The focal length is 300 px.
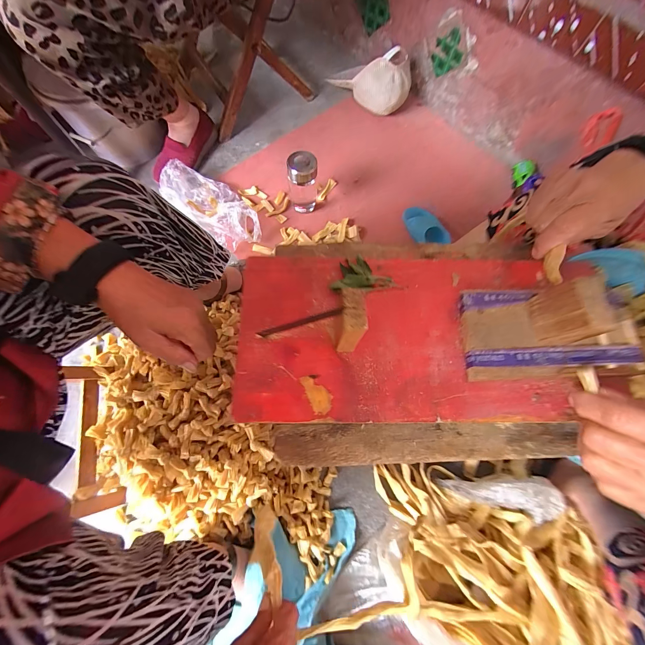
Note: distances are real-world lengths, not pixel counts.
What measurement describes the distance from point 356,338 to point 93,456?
0.624m

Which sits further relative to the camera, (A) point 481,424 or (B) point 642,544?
(B) point 642,544

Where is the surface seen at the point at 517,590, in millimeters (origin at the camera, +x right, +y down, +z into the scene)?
(335, 461, 509)

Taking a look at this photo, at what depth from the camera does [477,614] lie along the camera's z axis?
0.471 metres

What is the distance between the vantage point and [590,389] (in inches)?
9.69

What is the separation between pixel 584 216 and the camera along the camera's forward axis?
0.273 m

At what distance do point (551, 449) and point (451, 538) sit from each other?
1.388 ft

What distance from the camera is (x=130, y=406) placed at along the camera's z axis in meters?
0.592

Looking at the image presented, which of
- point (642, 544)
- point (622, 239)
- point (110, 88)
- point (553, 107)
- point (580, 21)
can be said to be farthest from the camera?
point (553, 107)

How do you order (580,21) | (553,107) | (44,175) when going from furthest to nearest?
(553,107) → (580,21) → (44,175)

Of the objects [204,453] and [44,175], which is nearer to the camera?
[44,175]

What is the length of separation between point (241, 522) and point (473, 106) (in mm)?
1281

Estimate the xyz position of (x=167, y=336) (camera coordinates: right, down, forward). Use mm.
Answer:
(-152, 14, 291)

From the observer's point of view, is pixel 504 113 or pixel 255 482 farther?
pixel 504 113

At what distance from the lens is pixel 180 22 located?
53.0 centimetres

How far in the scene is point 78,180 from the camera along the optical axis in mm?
291

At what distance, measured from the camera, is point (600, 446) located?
230 mm

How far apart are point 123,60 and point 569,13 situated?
0.904 metres

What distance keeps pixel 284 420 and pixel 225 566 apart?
0.852 ft

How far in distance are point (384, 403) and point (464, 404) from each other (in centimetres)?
7.6

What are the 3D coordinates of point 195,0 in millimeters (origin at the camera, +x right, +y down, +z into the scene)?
(-238, -602, 555)

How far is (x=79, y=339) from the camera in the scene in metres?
0.404

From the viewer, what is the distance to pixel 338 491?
65.0 cm
